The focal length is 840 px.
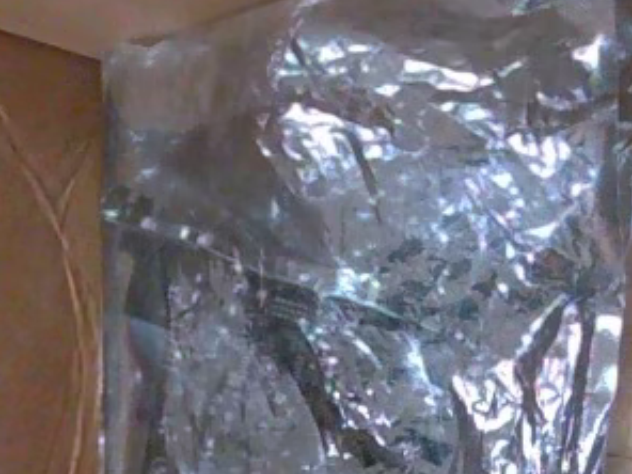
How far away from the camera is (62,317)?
26.8 cm

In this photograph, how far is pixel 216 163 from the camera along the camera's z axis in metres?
0.23

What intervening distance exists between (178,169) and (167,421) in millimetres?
72

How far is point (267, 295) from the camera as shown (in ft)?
0.71

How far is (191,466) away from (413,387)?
0.07 m

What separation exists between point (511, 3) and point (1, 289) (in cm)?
16.7

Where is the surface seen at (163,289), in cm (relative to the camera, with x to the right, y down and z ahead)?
(-4.4, 1.5, 24.2)

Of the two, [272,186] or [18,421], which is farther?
[18,421]

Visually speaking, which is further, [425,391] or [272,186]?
[272,186]

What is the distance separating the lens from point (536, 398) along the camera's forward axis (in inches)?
6.95

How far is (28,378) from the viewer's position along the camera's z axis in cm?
25.8

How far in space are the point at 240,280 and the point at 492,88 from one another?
0.08 meters

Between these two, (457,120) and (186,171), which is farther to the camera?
(186,171)

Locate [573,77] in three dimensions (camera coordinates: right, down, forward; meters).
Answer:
(0.054, -0.033, 0.175)

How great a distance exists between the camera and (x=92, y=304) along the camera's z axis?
10.80 inches

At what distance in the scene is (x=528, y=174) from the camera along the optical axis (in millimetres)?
180

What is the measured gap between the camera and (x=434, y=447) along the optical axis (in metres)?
0.19

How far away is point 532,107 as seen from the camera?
0.18 meters

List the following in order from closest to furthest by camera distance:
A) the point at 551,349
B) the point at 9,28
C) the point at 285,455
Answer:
1. the point at 551,349
2. the point at 285,455
3. the point at 9,28

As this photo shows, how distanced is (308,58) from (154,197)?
0.07 m

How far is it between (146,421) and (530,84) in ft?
0.47

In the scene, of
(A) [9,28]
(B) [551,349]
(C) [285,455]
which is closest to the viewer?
(B) [551,349]

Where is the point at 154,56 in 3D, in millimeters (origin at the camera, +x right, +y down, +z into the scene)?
(-48, -54, 253)
